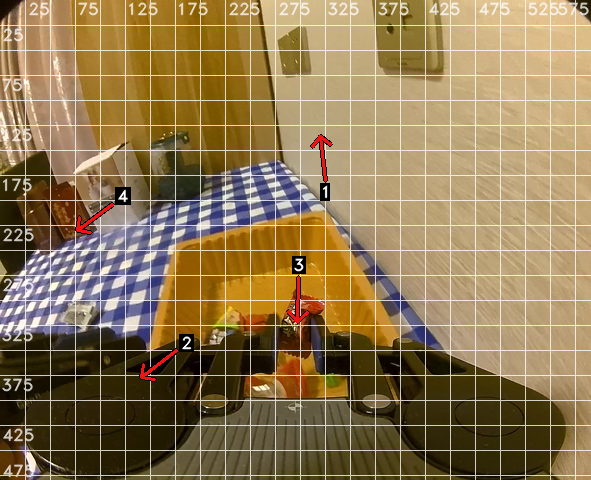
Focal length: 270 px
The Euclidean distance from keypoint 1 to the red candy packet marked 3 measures 15.3 inches.
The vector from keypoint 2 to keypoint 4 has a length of 30.4 inches.
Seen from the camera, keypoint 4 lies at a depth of 23.1 inches.
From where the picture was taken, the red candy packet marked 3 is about 5.5 inches away.
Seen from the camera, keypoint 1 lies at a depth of 17.5 inches.
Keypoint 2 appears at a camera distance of 2.4 inches.
